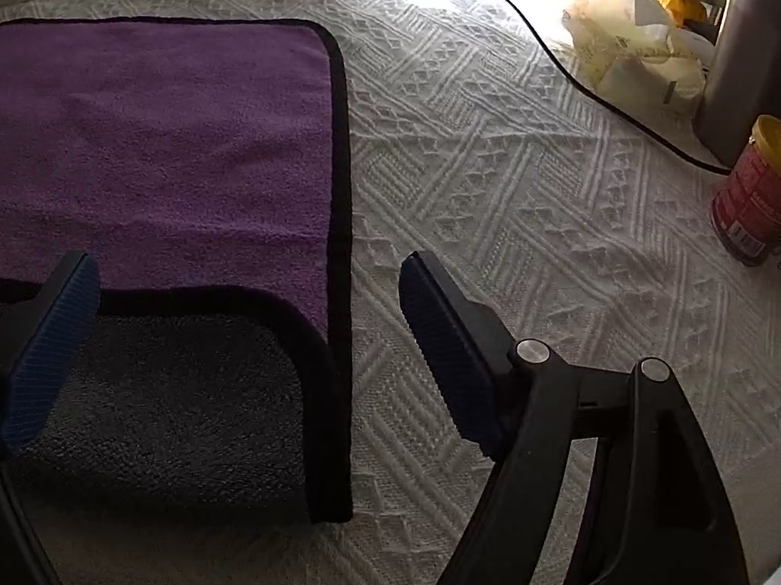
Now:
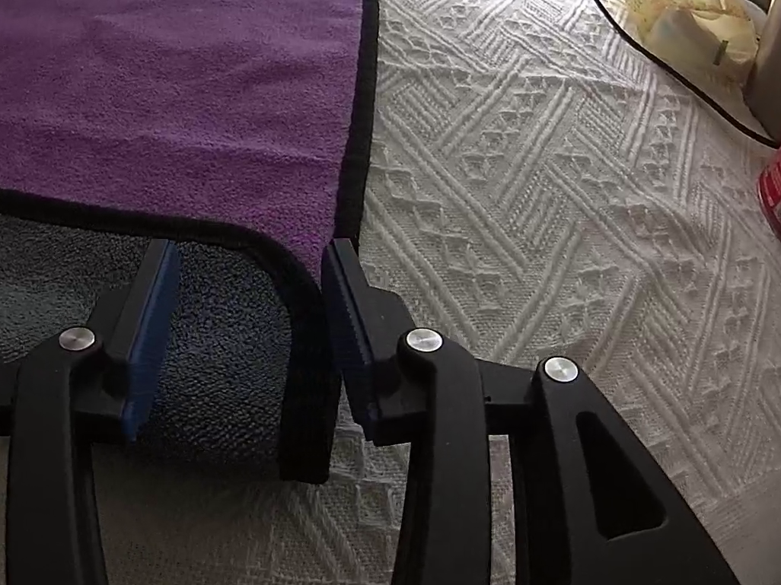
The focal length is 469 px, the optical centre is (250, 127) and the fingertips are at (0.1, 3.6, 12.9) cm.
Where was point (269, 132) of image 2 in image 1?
[257, 212]
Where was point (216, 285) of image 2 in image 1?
[224, 354]
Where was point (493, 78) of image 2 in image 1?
[457, 142]
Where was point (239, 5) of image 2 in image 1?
[213, 82]
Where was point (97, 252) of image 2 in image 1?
[109, 335]
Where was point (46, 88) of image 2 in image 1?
[33, 171]
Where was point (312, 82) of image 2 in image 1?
[292, 160]
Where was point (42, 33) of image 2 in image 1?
[20, 111]
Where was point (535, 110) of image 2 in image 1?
[498, 170]
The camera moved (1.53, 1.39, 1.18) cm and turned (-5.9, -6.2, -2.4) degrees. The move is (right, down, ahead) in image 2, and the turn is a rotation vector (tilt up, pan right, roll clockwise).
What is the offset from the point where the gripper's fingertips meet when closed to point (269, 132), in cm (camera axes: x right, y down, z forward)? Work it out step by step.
In image 1: (257, 212)
Lens distortion: small
Without the rotation = (257, 212) rotated by (5.9, 6.2, 2.4) degrees = (305, 165)
Shift in x = 305 - 269 = 36 px
Pixels from centre = 305 - 250 = 55 px
Depth = (focal length * move right - pixels from centre * move ahead) / shift = (469 * 1.53 - 55 * 1.18) / 36 = (717.57 - 64.9) / 36 = 652.67 / 36 = 18.1 cm
Right of the camera = (x - centre x) * depth / focal length = (269 - 250) * 18.1 / 469 = 0.7 cm
Down from the camera = (y - centre y) * depth / focal length = (132 - 127) * 18.1 / 469 = 0.2 cm
From the fingertips = (right, down, depth) - fingertips = (0.7, 0.2, 18.1) - (0.1, 3.6, 12.9) = (0.6, -3.4, 5.2) cm
Between the fingers? no
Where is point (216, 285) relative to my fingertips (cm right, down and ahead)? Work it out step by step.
In image 1: (224, 354)
Lens distortion: noticeable, but triangulation still works here
Without the rotation = (224, 354) rotated by (5.9, 6.2, 2.4) degrees = (267, 297)
Shift in x = 267 - 216 = 51 px
Pixels from centre = 267 - 250 = 17 px
Depth = (focal length * move right - pixels from centre * move ahead) / shift = (469 * 1.53 - 17 * 1.18) / 51 = (717.57 - 20.06) / 51 = 697.51 / 51 = 13.7 cm
Right of the camera ≈ -1.0 cm
Down from the camera ≈ 4.8 cm
From the fingertips = (right, down, depth) - fingertips = (-1.0, 4.8, 13.7) - (0.1, 3.6, 12.9) = (-1.1, 1.2, 0.8) cm
Between the fingers? maybe
